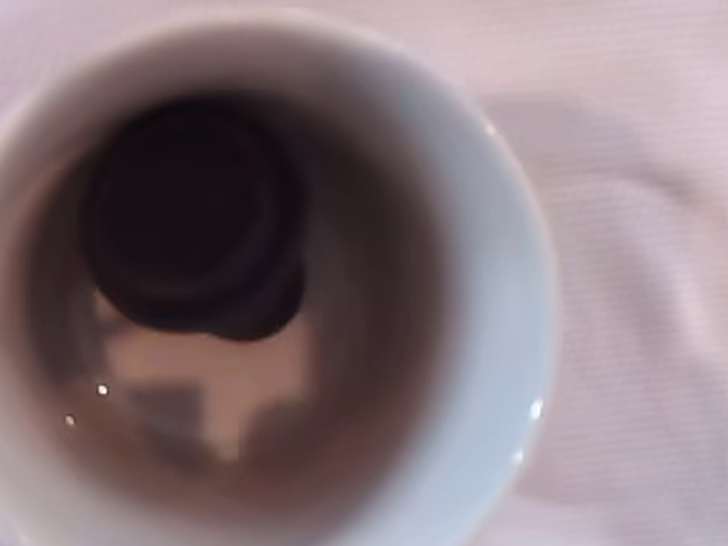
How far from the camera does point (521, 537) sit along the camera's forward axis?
265mm

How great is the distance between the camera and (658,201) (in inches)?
10.67

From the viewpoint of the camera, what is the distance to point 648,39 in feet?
0.884

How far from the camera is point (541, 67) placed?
26.4 centimetres

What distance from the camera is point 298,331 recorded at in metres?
0.240

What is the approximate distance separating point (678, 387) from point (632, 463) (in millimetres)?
20

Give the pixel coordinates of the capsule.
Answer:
(194, 222)

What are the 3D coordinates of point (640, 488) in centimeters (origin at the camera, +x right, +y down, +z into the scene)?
(6.4, 5.0, 27.1)

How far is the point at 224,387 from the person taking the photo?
239 millimetres

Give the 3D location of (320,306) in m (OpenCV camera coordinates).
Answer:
(-0.009, 0.007, 0.239)

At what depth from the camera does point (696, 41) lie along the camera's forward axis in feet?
0.892

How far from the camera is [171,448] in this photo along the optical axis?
0.767 feet
